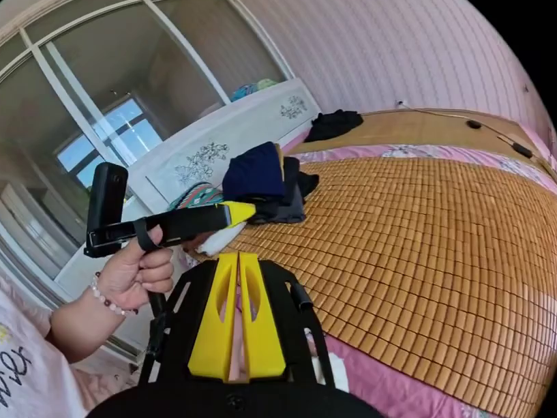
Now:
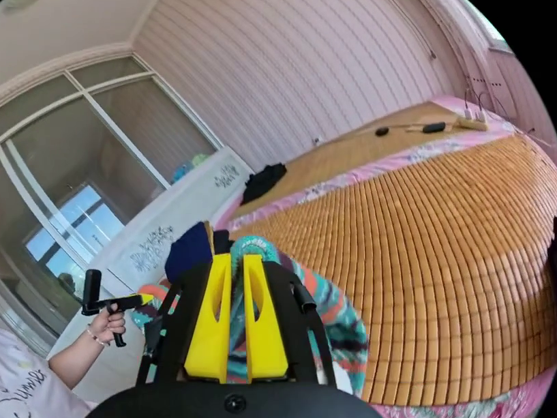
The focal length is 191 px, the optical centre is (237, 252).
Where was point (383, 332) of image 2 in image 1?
[476, 324]
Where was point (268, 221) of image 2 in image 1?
[344, 164]
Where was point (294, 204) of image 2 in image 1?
[377, 155]
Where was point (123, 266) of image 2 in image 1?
[164, 177]
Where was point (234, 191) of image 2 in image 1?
[299, 125]
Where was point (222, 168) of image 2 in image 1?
[290, 98]
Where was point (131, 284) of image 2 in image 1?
[170, 197]
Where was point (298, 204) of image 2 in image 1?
[383, 157]
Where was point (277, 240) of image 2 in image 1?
[358, 186]
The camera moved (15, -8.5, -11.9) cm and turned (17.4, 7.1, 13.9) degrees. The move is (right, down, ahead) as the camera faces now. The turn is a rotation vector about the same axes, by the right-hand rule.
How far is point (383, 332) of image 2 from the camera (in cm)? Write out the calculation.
In image 1: (476, 324)
Lens distortion: too large to triangulate
Depth by eye ≈ 29.9 cm
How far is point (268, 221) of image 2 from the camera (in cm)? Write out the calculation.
In image 1: (344, 164)
Lens distortion: too large to triangulate
Depth by eye ≈ 106.2 cm
